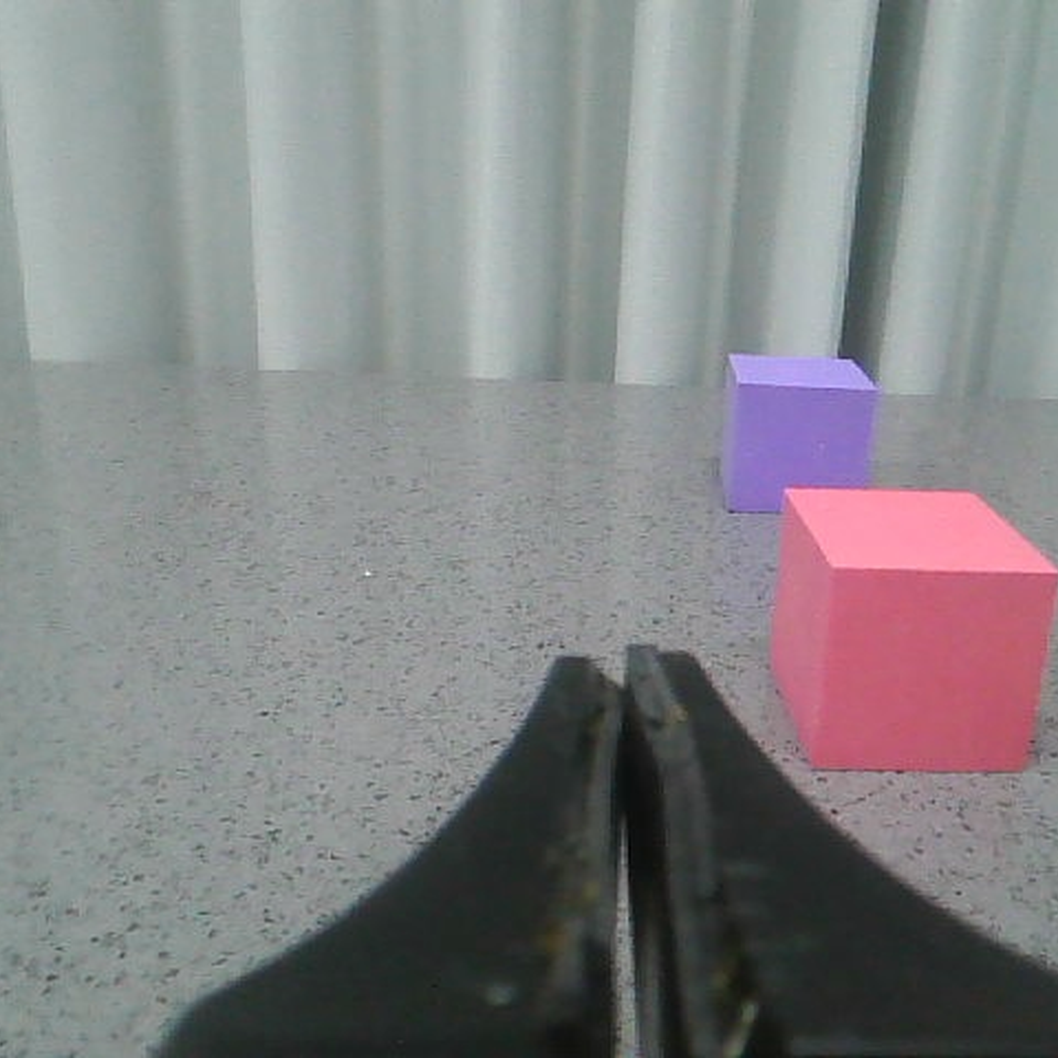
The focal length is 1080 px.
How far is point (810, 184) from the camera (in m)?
0.685
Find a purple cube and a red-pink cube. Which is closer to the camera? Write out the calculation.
Purple cube: pixel (801, 413), depth: about 47.3 cm
Red-pink cube: pixel (913, 600), depth: about 28.3 cm
Comparison: 28.3 < 47.3
Answer: red-pink cube
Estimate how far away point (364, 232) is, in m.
0.705
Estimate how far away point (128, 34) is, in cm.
65.9
